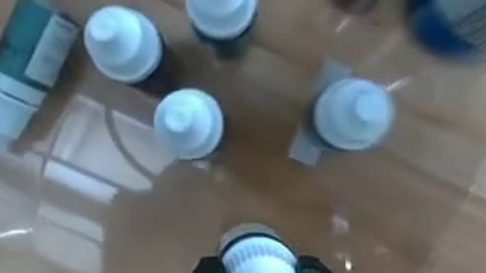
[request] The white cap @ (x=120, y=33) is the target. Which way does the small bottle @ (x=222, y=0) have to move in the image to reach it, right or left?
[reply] left
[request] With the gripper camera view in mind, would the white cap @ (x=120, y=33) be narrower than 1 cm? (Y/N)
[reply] N
